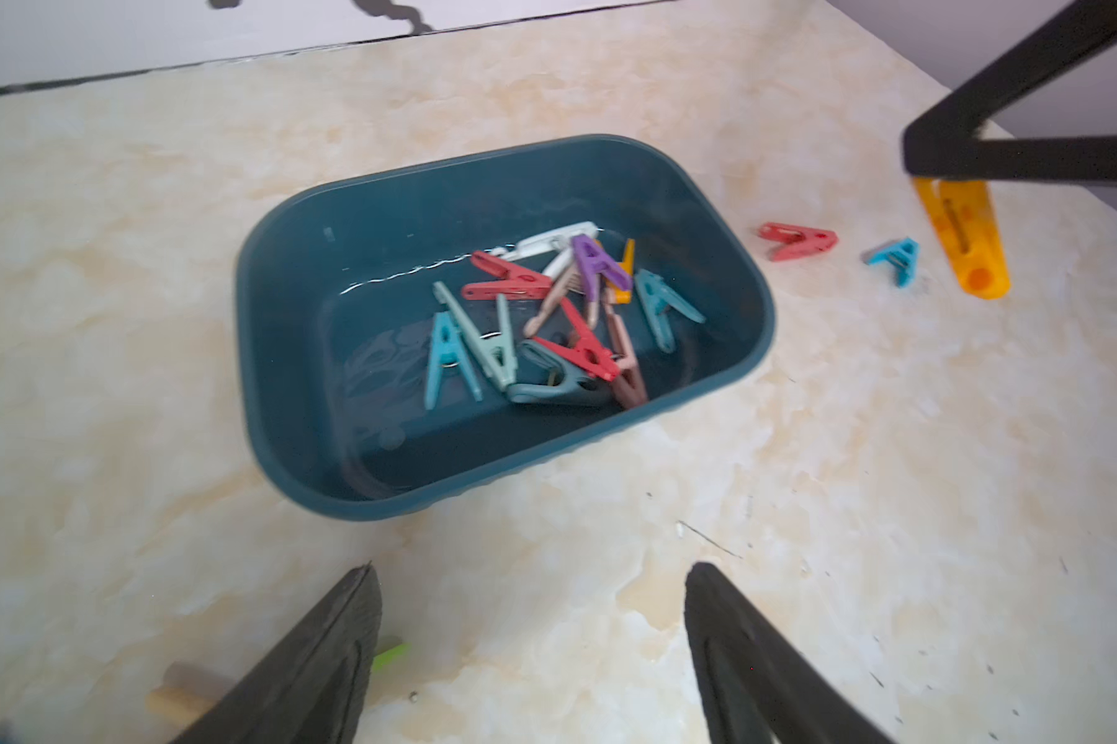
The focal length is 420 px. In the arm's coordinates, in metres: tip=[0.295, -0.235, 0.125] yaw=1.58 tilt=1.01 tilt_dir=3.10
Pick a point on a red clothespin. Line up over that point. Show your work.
Red clothespin: pixel (523, 285)
Going straight down, the gripper lands at: (502, 611)
Gap right in the picture ≈ 0.009 m
Gap up in the picture ≈ 0.167 m
Picture right, in the arm's axes = (cos(yaw), sin(yaw)) = (cos(1.58), sin(1.58)) = (-0.009, 1.000)
Picture up, in the arm's axes = (-sin(yaw), cos(yaw)) = (-1.000, -0.009)
Move = gap right × picture right + gap up × picture up = 0.009 × (-0.009, 1.000) + 0.167 × (-1.000, -0.009) = (-0.167, 0.007) m
Goal = tip + move = (0.295, -0.235) + (-0.167, 0.007) = (0.128, -0.228) m
Length of the move = √((-0.167)² + 0.007²) = 0.167 m
Lined up before moving (within 0.02 m)? 0.167 ≥ 0.02, so no
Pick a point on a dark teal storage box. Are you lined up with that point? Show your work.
Dark teal storage box: pixel (345, 256)
Going straight down, the gripper lands at: (502, 611)
Gap right in the picture ≈ -0.097 m
Gap up in the picture ≈ 0.169 m
Picture right, in the arm's axes = (cos(yaw), sin(yaw)) = (cos(1.58), sin(1.58)) = (-0.009, 1.000)
Picture up, in the arm's axes = (-sin(yaw), cos(yaw)) = (-1.000, -0.009)
Move = gap right × picture right + gap up × picture up = -0.097 × (-0.009, 1.000) + 0.169 × (-1.000, -0.009) = (-0.168, -0.099) m
Goal = tip + move = (0.295, -0.235) + (-0.168, -0.099) = (0.127, -0.334) m
Length of the move = √((-0.168)² + (-0.099)²) = 0.195 m
Lined up (within 0.02 m)? 0.195 ≥ 0.02, so no
